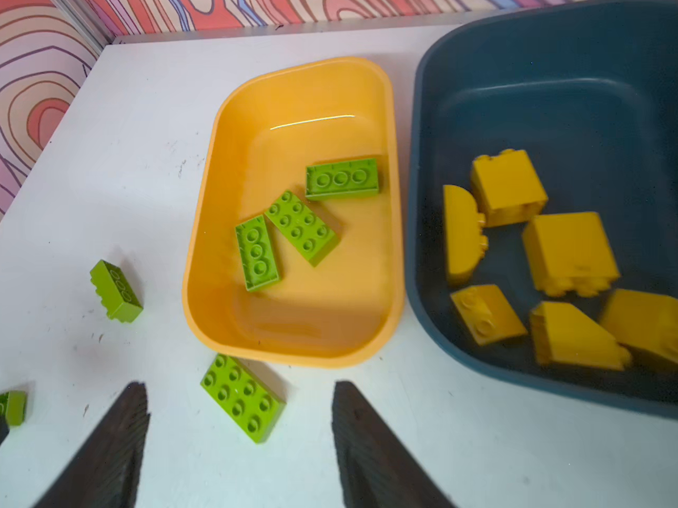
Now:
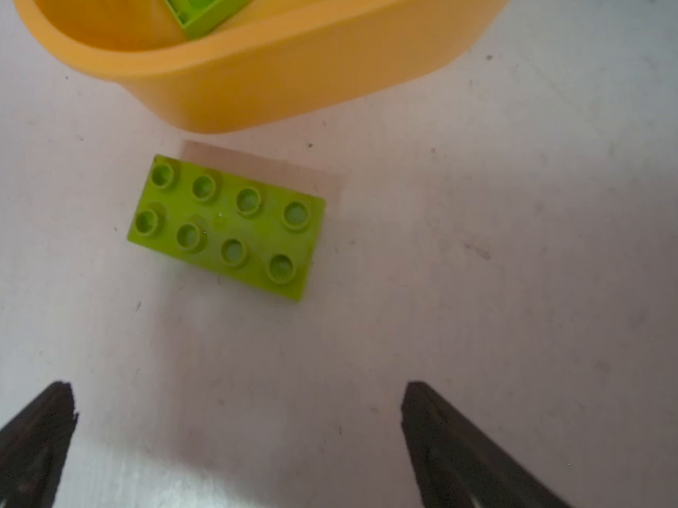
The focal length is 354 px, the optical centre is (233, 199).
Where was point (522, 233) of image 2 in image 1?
hidden
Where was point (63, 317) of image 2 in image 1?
[166, 402]
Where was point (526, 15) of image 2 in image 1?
[399, 343]
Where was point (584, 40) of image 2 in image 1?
[420, 369]
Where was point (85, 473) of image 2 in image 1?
[158, 478]
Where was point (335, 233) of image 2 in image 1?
[286, 415]
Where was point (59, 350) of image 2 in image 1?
[161, 416]
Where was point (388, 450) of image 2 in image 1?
out of view
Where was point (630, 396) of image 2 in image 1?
out of view
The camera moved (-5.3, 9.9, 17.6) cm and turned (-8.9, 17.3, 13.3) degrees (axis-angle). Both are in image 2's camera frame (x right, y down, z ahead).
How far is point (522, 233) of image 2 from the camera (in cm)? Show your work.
In image 1: hidden, so can't triangulate
Estimated depth ≈ 11.4 cm
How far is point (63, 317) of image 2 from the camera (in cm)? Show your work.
In image 1: (166, 402)
Lens distortion: small, but non-square pixels can throw off triangulation
Estimated depth ≈ 14.6 cm
